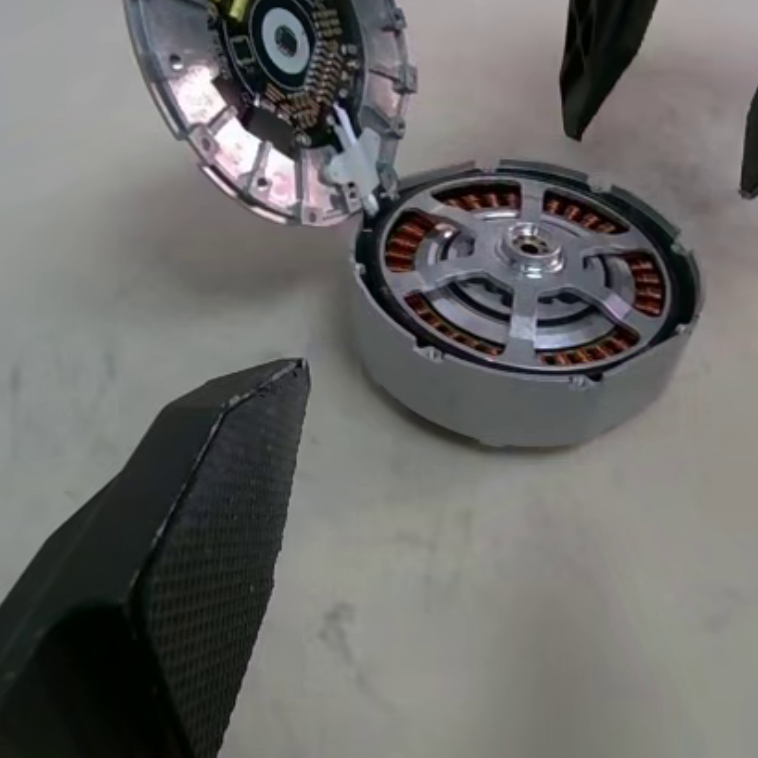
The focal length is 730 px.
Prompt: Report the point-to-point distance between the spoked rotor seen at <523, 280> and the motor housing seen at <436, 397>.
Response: Between the spoked rotor seen at <523, 280> and the motor housing seen at <436, 397>, the distance is 1.5 in.

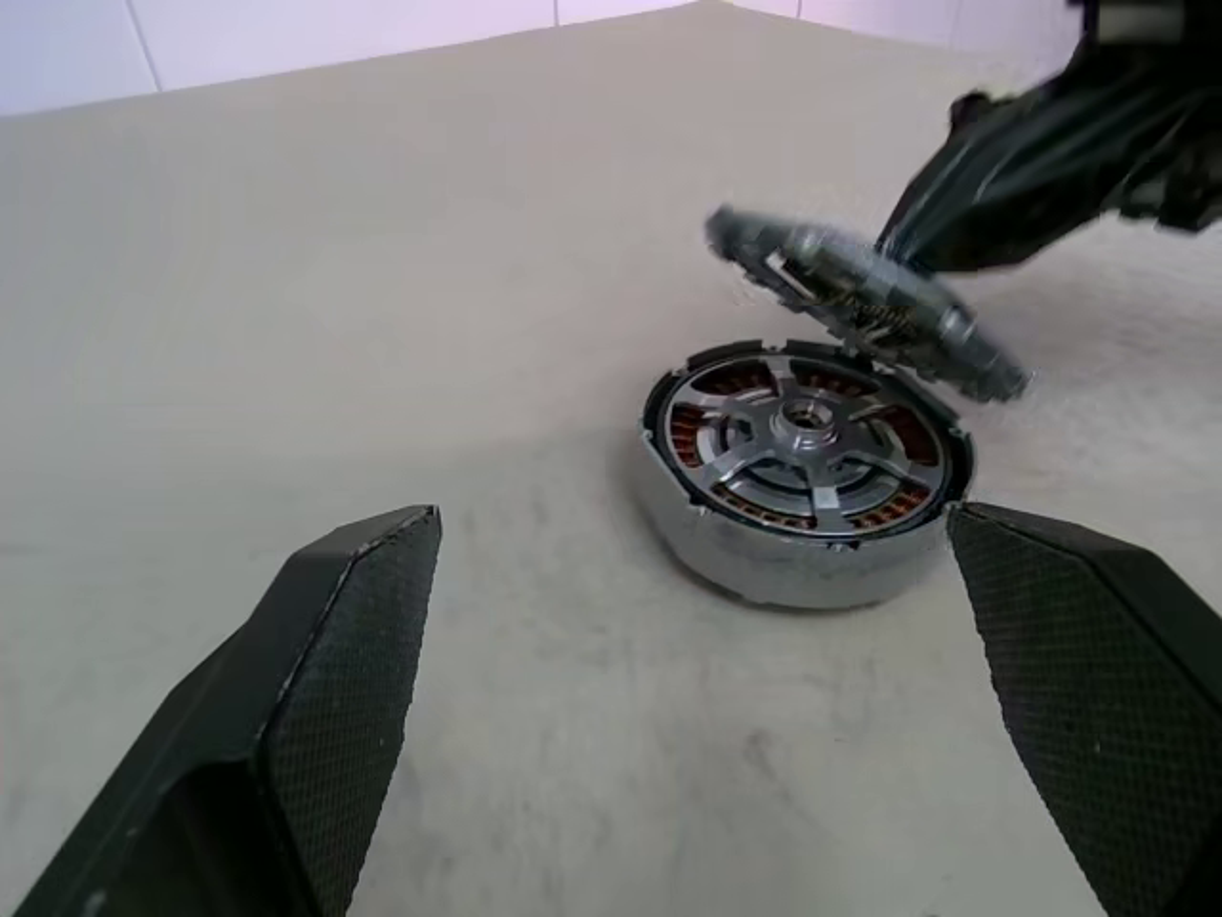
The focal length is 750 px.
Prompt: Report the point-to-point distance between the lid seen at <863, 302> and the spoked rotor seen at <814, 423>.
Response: Between the lid seen at <863, 302> and the spoked rotor seen at <814, 423>, the distance is 1.4 in.

